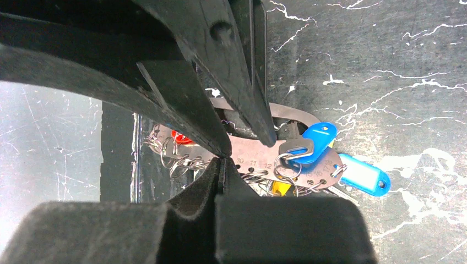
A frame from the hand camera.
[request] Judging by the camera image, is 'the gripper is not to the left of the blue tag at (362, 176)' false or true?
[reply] false
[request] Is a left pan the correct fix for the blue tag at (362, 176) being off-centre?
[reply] no
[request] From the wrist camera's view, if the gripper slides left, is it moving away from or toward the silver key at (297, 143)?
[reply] away from
